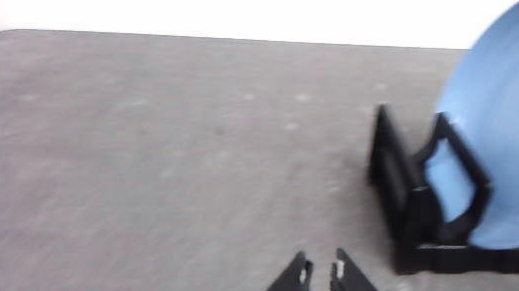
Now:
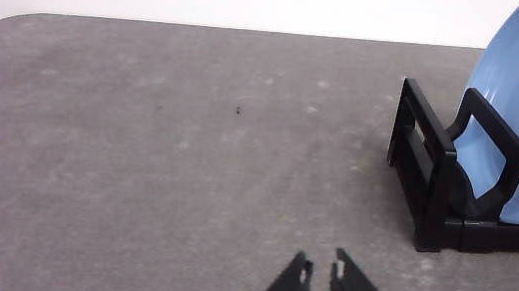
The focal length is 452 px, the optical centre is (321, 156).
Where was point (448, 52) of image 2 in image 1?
[424, 56]
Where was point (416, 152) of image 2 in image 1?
[391, 175]
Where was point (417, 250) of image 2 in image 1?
[395, 274]
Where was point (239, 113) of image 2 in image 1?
[220, 134]
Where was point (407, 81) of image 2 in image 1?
[382, 108]
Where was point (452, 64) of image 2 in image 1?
[428, 69]
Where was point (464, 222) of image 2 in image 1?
[437, 246]
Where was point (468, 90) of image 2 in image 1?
[438, 114]
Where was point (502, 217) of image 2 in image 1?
[472, 241]
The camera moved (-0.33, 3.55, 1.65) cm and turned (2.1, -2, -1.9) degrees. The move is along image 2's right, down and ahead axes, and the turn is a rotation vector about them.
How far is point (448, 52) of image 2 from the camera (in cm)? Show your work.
In image 1: (424, 56)
Lens distortion: small
Corrected for the turn = (424, 56) rotated by (-2.1, 2, 1.9) degrees = (443, 76)
Shift in y = 76 - 52 = 24 px
Pixels from centre = 76 - 156 = -80 px
Depth = (focal length * move down - pixels from centre * move ahead) / shift = (452 * 3.55 - (-80) * 1.65) / 24 = (1604.6 - (-132)) / 24 = 1736.6 / 24 = 72.4 cm
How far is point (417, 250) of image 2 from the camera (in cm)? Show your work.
In image 1: (395, 274)
Lens distortion: small
Corrected for the turn = (395, 274) rotated by (-2.1, 2, 1.9) degrees = (408, 295)
Shift in y = 295 - 250 = 45 px
Pixels from centre = 295 - 156 = 139 px
Depth = (focal length * move down - pixels from centre * move ahead) / shift = (452 * 3.55 - 139 * 1.65) / 45 = (1604.6 - 229.35) / 45 = 1375.25 / 45 = 30.6 cm
